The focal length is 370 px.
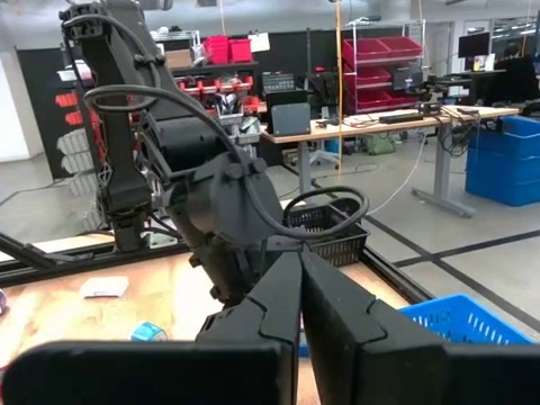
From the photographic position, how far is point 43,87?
383.9 cm

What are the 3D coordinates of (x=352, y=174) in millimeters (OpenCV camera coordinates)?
(912, -304, 4035)

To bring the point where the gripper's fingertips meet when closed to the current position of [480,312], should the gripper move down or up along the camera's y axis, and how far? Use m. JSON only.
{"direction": "down", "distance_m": 0.092}

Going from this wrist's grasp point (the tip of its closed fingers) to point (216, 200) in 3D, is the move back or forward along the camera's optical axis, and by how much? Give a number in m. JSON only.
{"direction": "forward", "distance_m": 0.176}

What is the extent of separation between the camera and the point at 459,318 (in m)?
0.381

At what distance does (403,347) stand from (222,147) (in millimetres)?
325

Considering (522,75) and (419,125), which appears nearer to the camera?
(419,125)

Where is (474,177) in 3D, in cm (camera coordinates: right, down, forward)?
(179.0, -22.1, 319.8)

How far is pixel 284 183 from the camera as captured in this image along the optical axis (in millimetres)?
3656

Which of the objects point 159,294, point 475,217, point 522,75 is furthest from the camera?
point 522,75

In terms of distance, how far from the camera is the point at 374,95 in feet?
16.029

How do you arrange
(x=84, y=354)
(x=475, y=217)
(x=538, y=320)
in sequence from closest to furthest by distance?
1. (x=84, y=354)
2. (x=538, y=320)
3. (x=475, y=217)

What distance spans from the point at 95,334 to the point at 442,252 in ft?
7.442

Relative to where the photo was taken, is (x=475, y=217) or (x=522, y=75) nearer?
(x=475, y=217)

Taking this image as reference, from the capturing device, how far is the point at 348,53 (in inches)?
186.78

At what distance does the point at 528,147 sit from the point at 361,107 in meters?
2.394

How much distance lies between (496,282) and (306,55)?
3475 mm

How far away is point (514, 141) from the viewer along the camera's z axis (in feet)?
9.063

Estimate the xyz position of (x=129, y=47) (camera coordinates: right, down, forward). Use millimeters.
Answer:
(-152, -168, 388)

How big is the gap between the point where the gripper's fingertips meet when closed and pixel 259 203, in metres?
0.191

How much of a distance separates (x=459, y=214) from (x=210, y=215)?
2962 millimetres

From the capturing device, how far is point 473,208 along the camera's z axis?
9.585 ft

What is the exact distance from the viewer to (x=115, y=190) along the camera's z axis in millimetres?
580

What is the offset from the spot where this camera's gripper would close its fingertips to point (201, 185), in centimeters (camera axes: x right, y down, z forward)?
(-6.6, -3.4, 19.5)

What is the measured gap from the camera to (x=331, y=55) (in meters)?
4.524

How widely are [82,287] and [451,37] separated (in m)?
5.753

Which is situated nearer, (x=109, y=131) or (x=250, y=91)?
(x=109, y=131)
